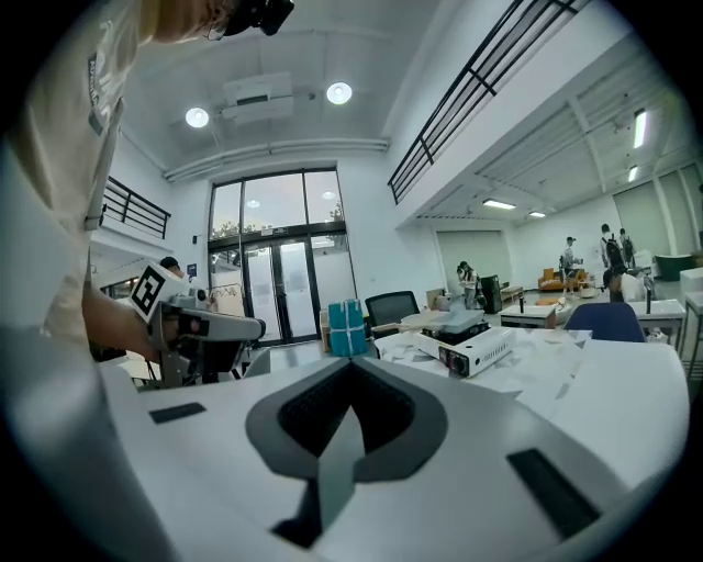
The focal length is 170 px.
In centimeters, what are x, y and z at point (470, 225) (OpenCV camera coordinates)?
(348.6, -147.6, 413.1)

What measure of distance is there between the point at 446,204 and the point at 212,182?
5.891 m

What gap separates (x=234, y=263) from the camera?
3357 millimetres

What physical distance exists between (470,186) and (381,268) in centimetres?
235.2

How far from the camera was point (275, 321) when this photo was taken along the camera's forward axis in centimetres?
337.8

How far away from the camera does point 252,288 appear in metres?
3.375

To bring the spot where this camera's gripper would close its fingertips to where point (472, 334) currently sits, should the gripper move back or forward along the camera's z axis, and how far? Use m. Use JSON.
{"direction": "forward", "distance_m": 0.402}

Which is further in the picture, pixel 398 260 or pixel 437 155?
pixel 398 260

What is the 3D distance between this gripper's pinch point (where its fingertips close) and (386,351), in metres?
0.701

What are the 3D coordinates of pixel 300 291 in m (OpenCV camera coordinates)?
(-1.127, 0.343, 3.547)

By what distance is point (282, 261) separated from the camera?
3.551 meters

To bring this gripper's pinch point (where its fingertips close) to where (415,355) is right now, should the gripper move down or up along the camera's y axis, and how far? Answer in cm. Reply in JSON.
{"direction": "down", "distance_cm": 27.4}

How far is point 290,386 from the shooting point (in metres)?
0.067

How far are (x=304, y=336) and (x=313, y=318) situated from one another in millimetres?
442

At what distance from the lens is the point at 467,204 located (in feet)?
10.493

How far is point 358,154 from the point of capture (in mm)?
3829

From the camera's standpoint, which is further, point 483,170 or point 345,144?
point 345,144

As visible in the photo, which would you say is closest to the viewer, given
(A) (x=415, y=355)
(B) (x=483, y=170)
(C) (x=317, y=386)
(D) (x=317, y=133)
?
(C) (x=317, y=386)

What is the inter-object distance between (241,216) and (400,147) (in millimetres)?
4083

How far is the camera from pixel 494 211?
3.491 m

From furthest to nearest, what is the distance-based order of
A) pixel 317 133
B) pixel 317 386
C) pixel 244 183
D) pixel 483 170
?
pixel 244 183
pixel 317 133
pixel 483 170
pixel 317 386

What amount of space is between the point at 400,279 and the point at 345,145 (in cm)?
360.0

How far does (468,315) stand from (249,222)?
171.53 inches

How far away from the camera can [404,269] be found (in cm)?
371.1

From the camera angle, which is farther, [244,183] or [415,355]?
[244,183]

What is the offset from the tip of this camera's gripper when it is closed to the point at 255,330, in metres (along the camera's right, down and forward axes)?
(-0.112, 0.015, 0.076)

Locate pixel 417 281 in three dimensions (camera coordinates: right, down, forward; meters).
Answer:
(1.560, 0.133, 3.735)
